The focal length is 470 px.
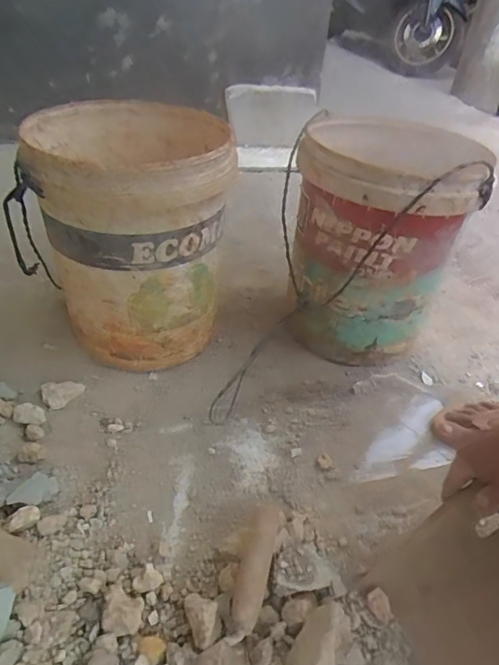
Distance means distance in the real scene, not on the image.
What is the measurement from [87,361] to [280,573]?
0.497 m

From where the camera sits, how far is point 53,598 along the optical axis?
476 mm

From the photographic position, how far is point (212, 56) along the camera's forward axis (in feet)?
5.363

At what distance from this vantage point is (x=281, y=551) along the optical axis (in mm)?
522

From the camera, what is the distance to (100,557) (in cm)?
53.6

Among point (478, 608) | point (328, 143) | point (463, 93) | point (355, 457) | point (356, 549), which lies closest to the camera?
point (478, 608)

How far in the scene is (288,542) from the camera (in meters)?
0.533

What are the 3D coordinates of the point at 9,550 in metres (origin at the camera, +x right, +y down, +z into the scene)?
(-0.248, 0.225, 0.484)

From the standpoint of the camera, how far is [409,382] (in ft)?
2.632

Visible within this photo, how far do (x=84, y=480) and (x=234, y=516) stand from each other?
0.678 feet

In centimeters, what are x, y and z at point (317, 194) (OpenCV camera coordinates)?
(10.5, -21.5, 73.0)

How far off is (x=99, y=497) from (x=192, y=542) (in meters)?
0.133

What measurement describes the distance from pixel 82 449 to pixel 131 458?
0.261ft

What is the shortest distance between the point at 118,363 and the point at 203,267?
22.5cm

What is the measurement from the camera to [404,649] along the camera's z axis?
0.465 metres

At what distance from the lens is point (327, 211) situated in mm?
725

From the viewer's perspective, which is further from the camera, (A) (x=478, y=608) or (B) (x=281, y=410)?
(B) (x=281, y=410)

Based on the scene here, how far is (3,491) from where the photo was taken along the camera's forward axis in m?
0.567

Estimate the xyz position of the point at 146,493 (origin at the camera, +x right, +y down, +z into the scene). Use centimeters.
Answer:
(-13.6, 21.2, 61.7)

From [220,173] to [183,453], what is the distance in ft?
1.317

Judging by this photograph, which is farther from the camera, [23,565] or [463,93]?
[463,93]

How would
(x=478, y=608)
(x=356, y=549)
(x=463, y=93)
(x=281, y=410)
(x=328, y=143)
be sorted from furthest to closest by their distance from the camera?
(x=463, y=93) > (x=328, y=143) > (x=281, y=410) > (x=356, y=549) > (x=478, y=608)

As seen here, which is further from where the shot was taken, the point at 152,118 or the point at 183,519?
the point at 152,118
